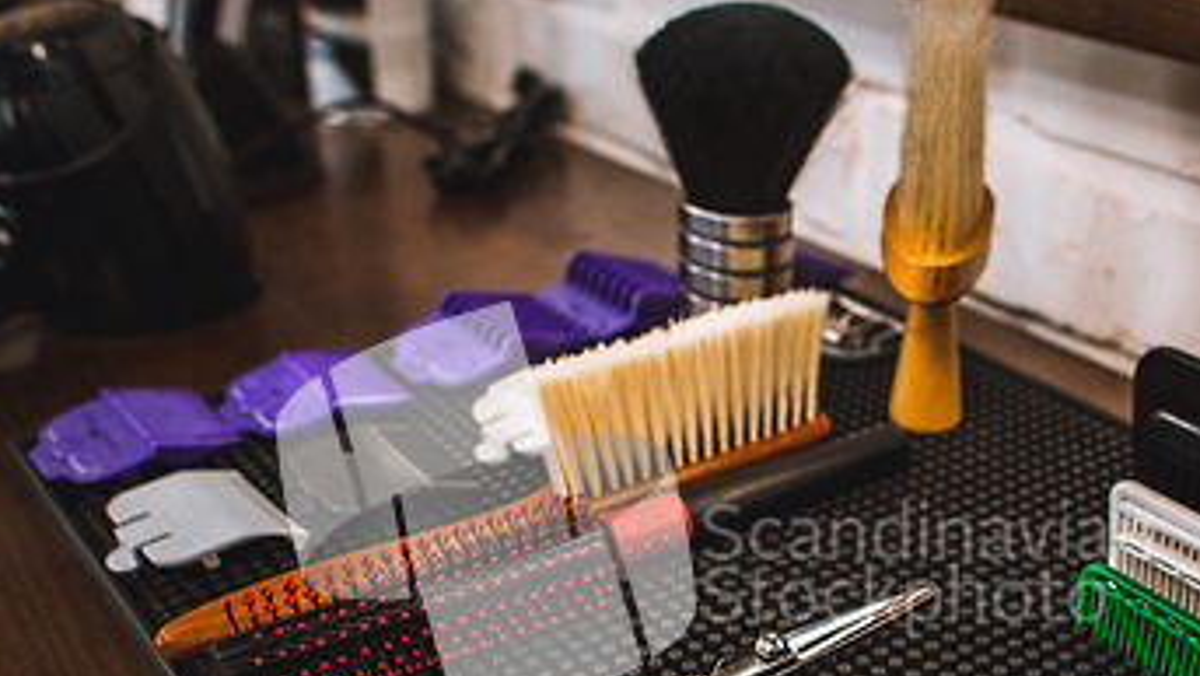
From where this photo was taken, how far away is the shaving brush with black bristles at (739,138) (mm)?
547 millimetres
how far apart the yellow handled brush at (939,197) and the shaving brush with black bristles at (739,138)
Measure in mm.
69 millimetres
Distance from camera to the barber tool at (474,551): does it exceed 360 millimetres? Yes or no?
yes
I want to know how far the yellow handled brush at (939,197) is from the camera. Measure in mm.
528 millimetres
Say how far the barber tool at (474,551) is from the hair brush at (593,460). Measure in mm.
51 millimetres
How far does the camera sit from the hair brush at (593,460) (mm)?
518 millimetres
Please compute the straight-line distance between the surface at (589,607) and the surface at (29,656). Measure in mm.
163 millimetres
